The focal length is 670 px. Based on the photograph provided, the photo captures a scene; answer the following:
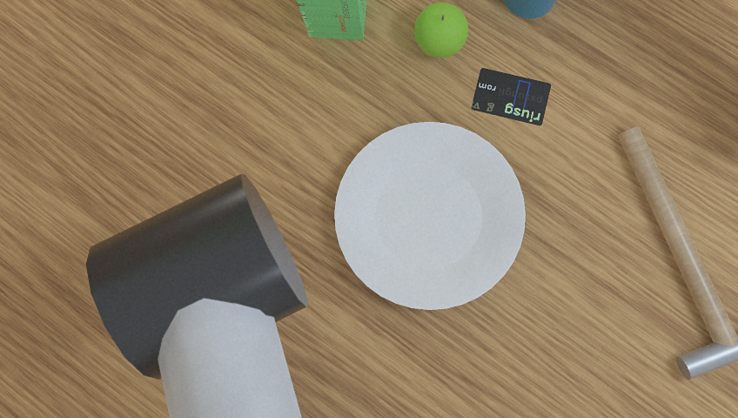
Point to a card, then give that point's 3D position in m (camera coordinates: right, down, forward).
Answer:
(511, 97), at (0.170, -0.134, 0.806)

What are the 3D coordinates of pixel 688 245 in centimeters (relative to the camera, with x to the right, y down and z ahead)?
(35.2, 4.0, 74.3)

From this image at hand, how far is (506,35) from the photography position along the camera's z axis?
2.690 ft

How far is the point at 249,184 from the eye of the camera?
0.46 metres

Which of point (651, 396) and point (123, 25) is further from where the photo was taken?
point (123, 25)

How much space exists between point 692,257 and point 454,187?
0.27m

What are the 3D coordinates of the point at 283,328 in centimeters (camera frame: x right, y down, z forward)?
(-9.9, 13.8, 77.6)

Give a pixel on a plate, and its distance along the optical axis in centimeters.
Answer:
(430, 215), 78.5 centimeters

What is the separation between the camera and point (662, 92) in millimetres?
798

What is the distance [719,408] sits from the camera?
738 millimetres

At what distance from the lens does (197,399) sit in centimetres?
38.0

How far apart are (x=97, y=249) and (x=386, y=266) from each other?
398mm

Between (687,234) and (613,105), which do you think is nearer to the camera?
(687,234)

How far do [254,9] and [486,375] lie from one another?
20.55 inches

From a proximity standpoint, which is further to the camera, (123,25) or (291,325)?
(123,25)

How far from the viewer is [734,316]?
0.75 m

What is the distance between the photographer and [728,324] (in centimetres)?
72.9

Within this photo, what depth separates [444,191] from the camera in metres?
0.79

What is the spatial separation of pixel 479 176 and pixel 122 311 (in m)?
0.48
